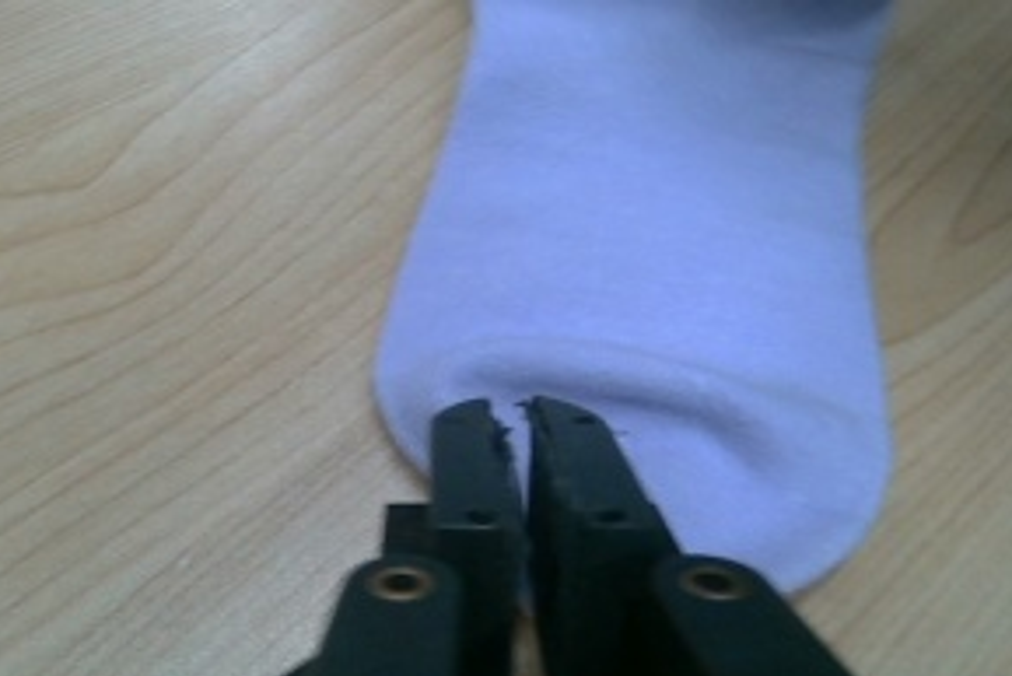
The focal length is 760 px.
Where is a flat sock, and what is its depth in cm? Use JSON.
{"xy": [667, 225], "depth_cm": 12.7}
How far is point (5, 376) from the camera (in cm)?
11.9
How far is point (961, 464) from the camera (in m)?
0.120
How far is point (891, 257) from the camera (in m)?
0.139
